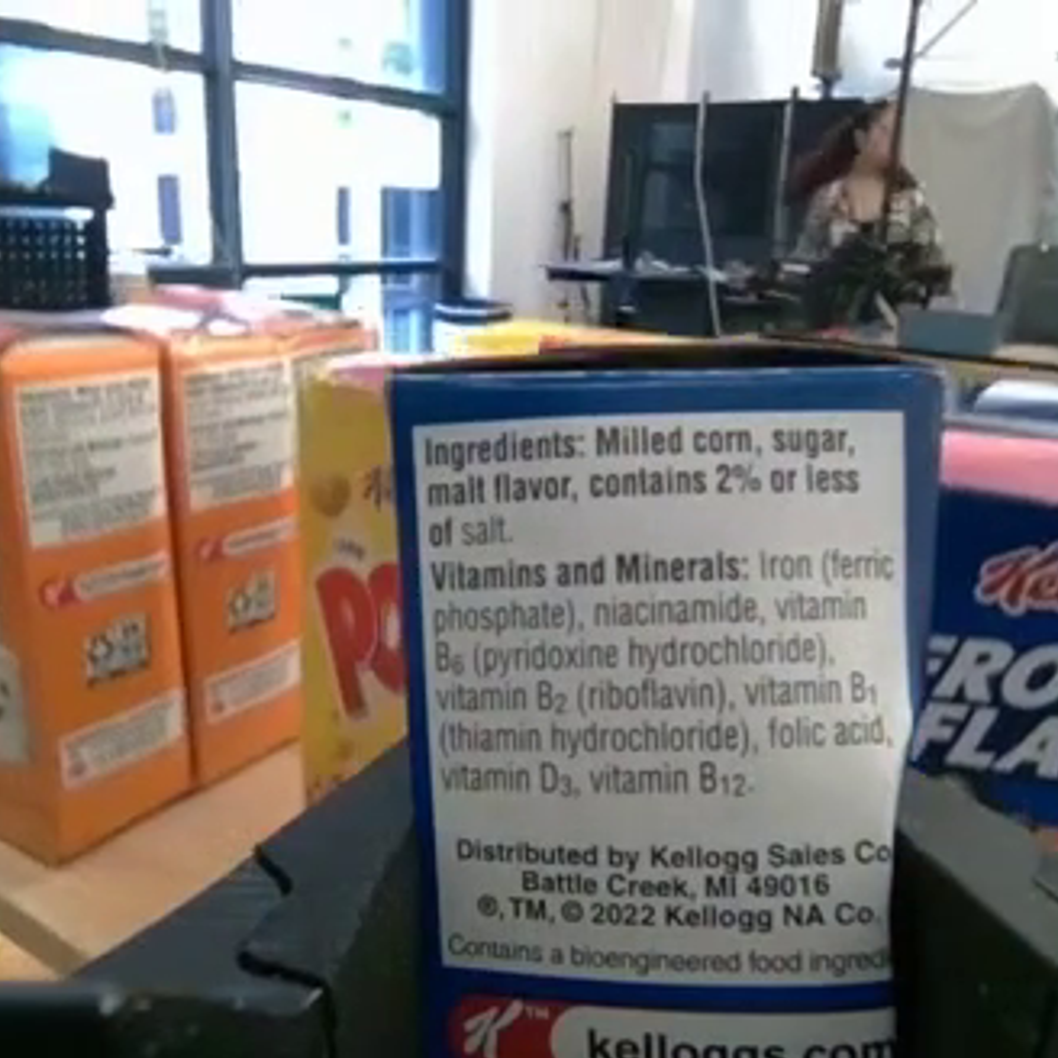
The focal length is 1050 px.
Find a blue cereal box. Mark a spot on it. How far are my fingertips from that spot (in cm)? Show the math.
Where the fingertips would meet: pixel (635, 760), depth ≈ 10.9 cm
Blue cereal box: pixel (666, 511), depth ≈ 7.9 cm
Ahead = object depth - fingertip depth = 7.9 - 10.9 = -3.0 cm
Right of the fingertips ≈ -0.1 cm
Down from the fingertips ≈ -2.4 cm
Distance = √(ahead² + right² + down²) = √((-3.0)² + (-0.1)² + (-2.4)²) = 3.8 cm
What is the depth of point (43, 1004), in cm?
3.5
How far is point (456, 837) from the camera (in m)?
0.082
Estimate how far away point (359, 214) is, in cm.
459.2
